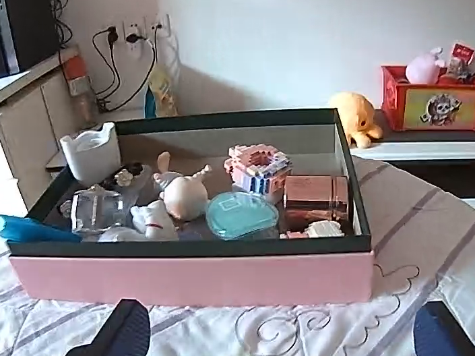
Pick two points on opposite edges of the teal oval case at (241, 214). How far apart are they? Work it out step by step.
Actual span ≈ 5.9 cm
Edge pixels: (205, 217), (278, 213)
Span in pixels = sqrt((278 - 205)^2 + (217 - 213)^2) = 73 px
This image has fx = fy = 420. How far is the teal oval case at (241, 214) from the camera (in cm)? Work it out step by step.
Depth = focal length * actual span / span in pixels = 420 * 5.9 / 73 = 33.9 cm
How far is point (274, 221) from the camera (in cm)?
31.8
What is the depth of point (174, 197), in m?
0.357
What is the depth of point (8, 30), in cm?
98.6
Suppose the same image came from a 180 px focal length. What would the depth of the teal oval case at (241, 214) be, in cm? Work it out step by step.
Depth = focal length * actual span / span in pixels = 180 * 5.9 / 73 = 14.5 cm
